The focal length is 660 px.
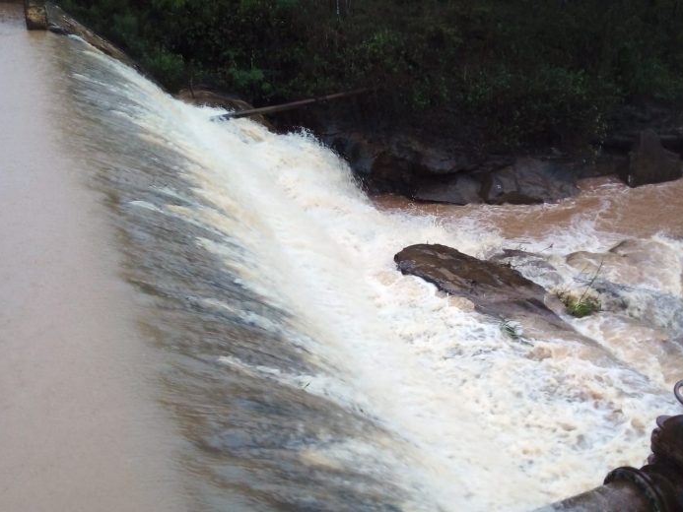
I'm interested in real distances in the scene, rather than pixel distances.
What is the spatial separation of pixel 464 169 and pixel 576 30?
4.44 m

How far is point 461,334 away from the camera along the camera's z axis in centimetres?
642

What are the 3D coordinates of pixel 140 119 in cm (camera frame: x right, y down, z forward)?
(-247, -168, 818)

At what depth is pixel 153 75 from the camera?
1250 centimetres

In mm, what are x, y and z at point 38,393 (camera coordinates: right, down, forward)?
(-1607, 731, 3541)

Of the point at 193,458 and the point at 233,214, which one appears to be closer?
the point at 193,458

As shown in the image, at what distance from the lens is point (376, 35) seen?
44.1ft

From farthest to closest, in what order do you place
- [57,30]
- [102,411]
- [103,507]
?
[57,30]
[102,411]
[103,507]

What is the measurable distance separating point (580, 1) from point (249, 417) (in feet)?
45.8

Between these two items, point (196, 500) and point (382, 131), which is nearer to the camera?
point (196, 500)

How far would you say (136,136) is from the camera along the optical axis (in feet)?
24.4

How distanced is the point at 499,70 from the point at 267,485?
473 inches

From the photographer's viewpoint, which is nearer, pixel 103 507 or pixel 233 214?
pixel 103 507

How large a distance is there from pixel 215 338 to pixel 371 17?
38.2 ft

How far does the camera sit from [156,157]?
7068mm

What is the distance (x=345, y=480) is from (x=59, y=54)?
28.3 ft

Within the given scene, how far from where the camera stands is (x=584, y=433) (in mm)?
5262

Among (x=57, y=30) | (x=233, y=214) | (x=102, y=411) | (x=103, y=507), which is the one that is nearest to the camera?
(x=103, y=507)

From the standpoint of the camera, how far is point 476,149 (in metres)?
12.8

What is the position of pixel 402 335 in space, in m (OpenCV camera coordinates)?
(0.60, 0.77, 6.45)

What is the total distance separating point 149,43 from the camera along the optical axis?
1354cm

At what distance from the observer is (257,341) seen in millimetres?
4473

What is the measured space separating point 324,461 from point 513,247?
22.7ft
